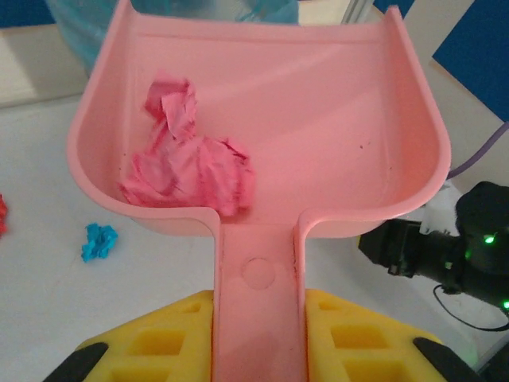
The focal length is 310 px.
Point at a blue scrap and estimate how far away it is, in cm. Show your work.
Position in the image: (99, 241)
Edge pixels: (96, 258), (103, 225)
Size in pixels = sqrt((103 - 96)^2 + (258 - 225)^2) = 34 px
Physical size ≈ 4.7 cm
Distance from the camera = focal length * physical size / size in pixels = 310 * 4.7 / 34 = 42.9 cm
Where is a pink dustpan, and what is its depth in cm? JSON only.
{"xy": [318, 119], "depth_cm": 15.0}
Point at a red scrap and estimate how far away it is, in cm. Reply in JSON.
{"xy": [3, 214], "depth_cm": 44.5}
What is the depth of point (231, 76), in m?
0.16
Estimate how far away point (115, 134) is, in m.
0.14
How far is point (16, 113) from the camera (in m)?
0.55
